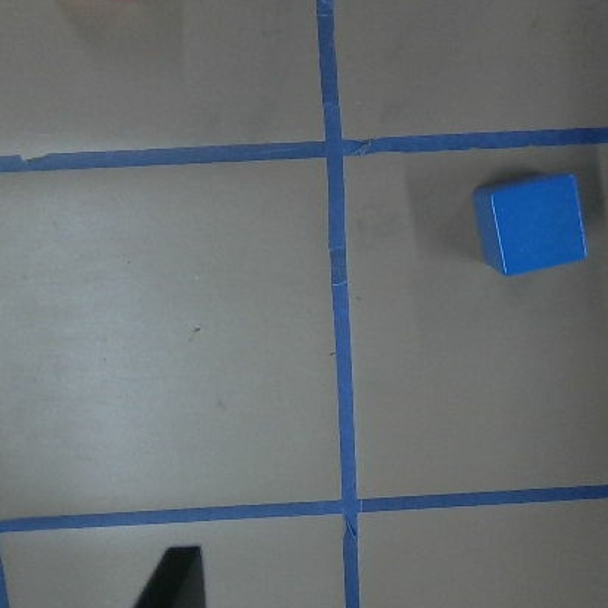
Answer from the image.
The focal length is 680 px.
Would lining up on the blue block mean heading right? Yes
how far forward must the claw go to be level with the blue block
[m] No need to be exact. 0.23 meters
